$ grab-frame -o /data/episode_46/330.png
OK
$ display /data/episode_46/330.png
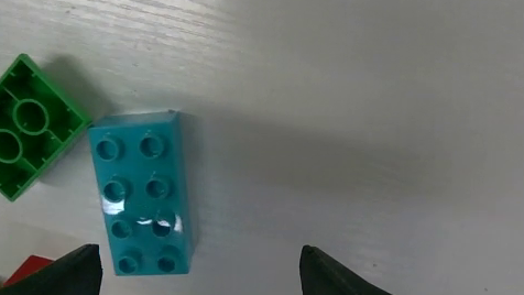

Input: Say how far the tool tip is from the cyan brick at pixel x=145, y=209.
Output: 3.1cm.
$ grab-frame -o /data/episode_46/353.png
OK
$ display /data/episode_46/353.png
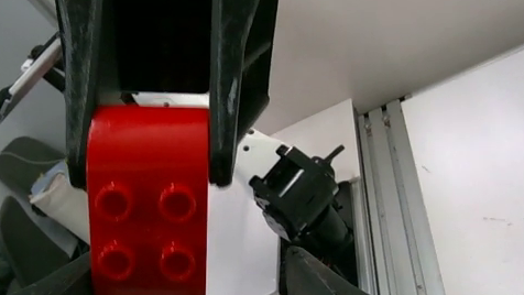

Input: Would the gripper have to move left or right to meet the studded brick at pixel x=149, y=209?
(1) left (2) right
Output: 1
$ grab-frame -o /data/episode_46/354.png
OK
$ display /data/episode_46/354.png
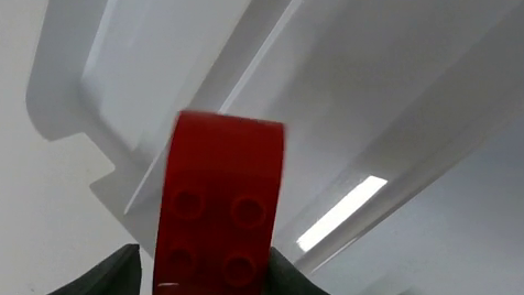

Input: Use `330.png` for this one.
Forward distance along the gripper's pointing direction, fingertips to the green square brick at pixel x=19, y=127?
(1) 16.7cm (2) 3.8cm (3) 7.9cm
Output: 2
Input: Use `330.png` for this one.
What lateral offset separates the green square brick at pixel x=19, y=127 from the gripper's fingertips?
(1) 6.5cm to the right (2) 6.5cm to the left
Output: 2
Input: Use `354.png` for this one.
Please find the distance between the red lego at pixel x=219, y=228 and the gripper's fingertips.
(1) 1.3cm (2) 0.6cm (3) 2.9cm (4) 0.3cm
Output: 3
